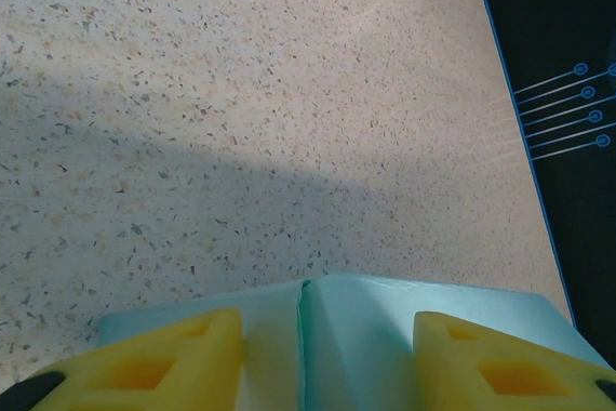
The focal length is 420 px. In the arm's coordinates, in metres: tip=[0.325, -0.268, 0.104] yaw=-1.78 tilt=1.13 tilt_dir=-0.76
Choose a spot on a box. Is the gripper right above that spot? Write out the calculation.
Box: at (343, 343)
Going straight down, the gripper lands at: (326, 333)
Gap right in the picture ~ -0.008 m, after correcting for the viewing angle (in raw pixels, the point is right of the landing spot)
Gap up in the picture ~ -0.003 m
Picture right, in the arm's axes = (cos(yaw), sin(yaw)) = (cos(-1.78), sin(-1.78)) = (-0.208, -0.978)
Picture up, in the arm's axes = (-sin(yaw), cos(yaw)) = (0.978, -0.208)
Move = gap right * picture right + gap up * picture up = -0.008 * (-0.208, -0.978) + (-0.003) * (0.978, -0.208) = (-0.001, 0.008) m
Target = tip + move = (0.325, -0.268) + (-0.001, 0.008) = (0.324, -0.260) m
Length of the move = sqrt((-0.001)**2 + 0.008**2) = 0.008 m
Lined up (within 0.02 m)? 0.008 < 0.02, so yes
